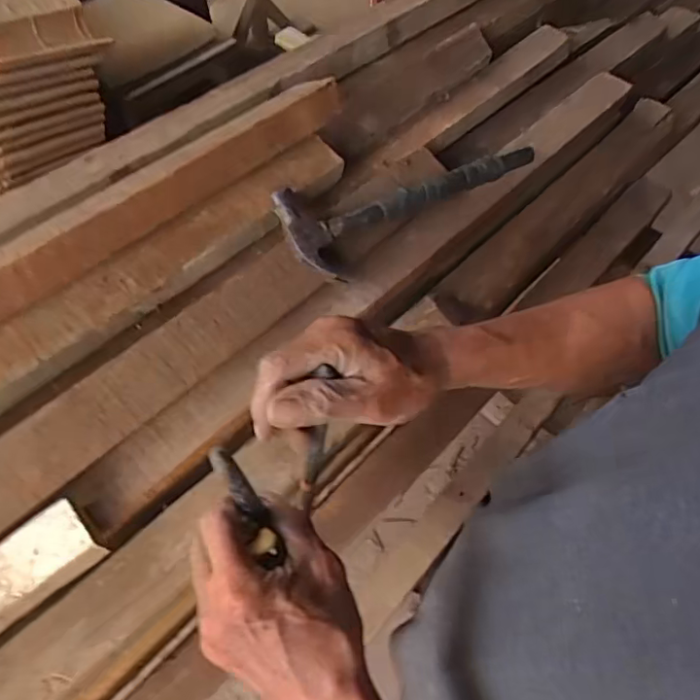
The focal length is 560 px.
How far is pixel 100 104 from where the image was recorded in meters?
1.349

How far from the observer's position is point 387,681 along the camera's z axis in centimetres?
67.0

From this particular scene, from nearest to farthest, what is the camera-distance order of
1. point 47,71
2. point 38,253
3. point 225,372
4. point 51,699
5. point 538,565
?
1. point 538,565
2. point 51,699
3. point 38,253
4. point 225,372
5. point 47,71

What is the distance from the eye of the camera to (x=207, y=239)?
0.553m

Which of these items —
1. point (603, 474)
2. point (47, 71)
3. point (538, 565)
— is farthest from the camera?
point (47, 71)

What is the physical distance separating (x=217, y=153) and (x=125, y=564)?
0.375 metres

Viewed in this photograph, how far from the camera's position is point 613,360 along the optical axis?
0.423 m

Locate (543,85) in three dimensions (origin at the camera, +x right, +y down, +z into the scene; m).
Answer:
(0.309, -0.423, 0.870)

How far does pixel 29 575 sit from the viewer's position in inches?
16.45

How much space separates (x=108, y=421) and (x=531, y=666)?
36.9 centimetres

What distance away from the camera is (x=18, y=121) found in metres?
1.224

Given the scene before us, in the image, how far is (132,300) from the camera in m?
0.500

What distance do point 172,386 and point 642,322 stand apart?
39.4cm

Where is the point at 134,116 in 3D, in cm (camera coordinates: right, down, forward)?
(-69.7, -76.3, 178.7)

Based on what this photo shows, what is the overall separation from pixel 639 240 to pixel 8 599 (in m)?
0.851

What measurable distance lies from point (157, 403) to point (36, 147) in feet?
3.648

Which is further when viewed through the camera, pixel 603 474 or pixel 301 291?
pixel 301 291

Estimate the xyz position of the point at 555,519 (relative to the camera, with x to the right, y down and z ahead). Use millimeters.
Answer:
(118, 96, 323)

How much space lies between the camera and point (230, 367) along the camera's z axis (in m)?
0.529

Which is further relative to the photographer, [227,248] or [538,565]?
[227,248]

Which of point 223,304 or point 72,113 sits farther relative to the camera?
point 72,113

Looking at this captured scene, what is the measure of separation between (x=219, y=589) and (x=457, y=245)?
484 mm

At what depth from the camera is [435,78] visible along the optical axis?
0.756 meters
